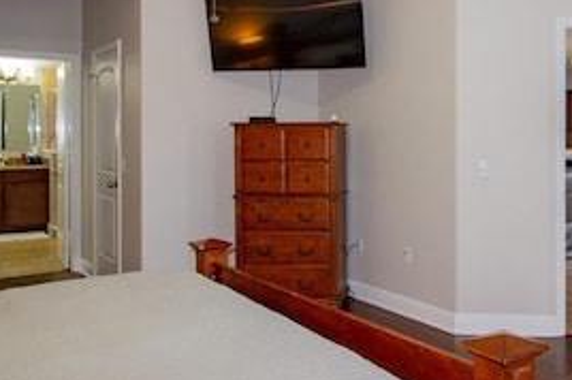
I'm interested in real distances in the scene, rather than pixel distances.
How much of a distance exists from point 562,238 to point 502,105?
95 centimetres

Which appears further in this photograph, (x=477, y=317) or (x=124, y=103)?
(x=124, y=103)

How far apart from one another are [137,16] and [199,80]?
64cm

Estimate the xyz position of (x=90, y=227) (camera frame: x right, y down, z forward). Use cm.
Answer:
(-175, 32, 650)

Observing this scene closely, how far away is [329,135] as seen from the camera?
463 cm

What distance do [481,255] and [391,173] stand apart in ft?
3.18

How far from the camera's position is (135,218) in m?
5.18

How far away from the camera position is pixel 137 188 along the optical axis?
16.7 feet

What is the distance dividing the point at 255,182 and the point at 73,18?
2969 mm

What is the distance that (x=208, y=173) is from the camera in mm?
5220

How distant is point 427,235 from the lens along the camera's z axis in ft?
14.7

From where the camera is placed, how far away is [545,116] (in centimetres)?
398

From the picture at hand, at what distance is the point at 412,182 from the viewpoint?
460cm

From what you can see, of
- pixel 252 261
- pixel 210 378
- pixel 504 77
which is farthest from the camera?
pixel 252 261

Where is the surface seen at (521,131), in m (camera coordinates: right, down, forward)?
(1.56, -0.39, 4.04)

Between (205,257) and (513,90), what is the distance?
229cm

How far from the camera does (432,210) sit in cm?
444

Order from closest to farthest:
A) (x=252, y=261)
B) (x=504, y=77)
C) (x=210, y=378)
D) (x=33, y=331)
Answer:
(x=210, y=378)
(x=33, y=331)
(x=504, y=77)
(x=252, y=261)

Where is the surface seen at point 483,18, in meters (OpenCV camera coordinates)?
(1.31, -1.14, 4.04)

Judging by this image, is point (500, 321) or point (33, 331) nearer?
point (33, 331)

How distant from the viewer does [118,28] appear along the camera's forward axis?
5.53 metres

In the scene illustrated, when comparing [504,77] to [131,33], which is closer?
[504,77]

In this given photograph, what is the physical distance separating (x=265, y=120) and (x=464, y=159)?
5.02ft
